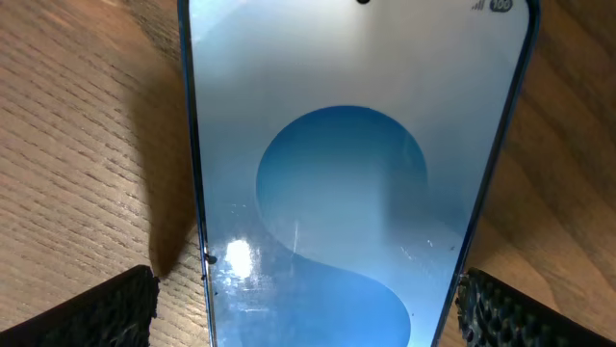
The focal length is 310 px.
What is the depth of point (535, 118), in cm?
8.4
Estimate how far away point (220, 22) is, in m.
0.07
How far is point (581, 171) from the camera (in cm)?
9.1
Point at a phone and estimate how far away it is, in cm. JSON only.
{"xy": [351, 93], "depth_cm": 7.1}
